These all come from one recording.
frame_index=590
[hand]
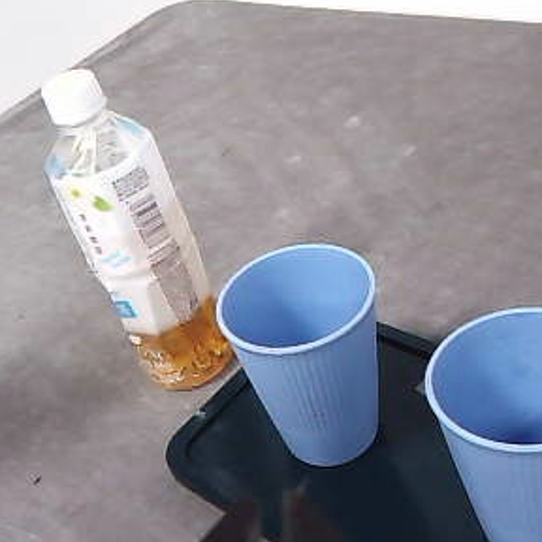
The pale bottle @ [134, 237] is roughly 6.2 centimetres across.
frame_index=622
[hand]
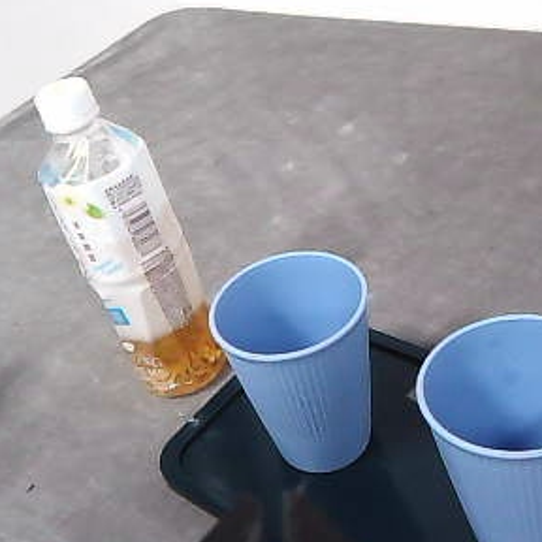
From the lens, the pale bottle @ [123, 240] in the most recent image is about 46.7 centimetres away.
